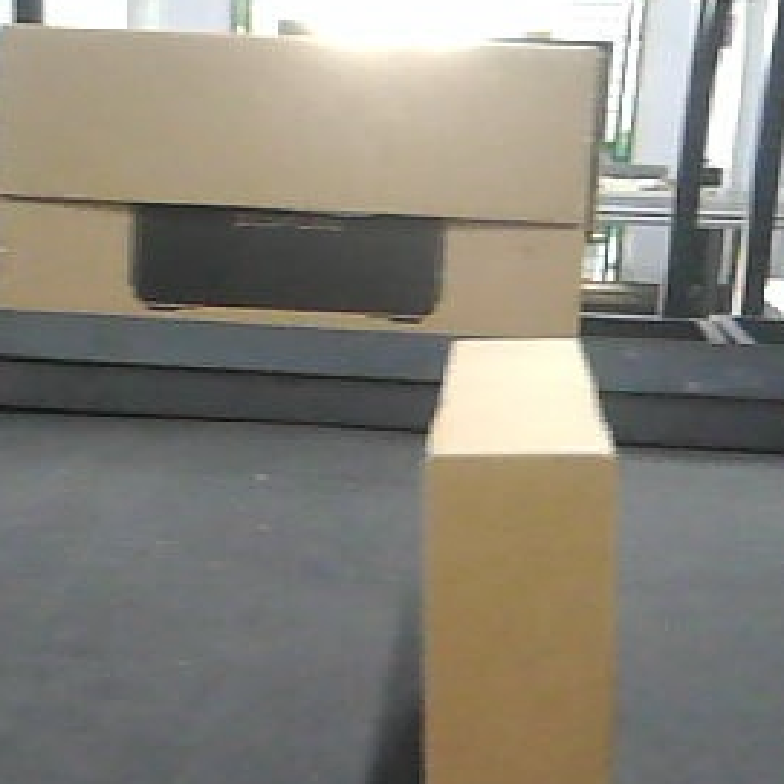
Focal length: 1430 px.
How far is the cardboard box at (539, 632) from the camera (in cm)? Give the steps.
Physical size ≈ 5.1 cm
Edge pixels: (426, 632), (614, 632)
Size in the image = 614 - 426 = 188 px
Distance = focal length * physical size / size in the image = 1430 * 5.1 / 188 = 38.8 cm
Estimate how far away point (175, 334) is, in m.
1.097
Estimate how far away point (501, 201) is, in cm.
108.1
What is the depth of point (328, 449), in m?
1.044
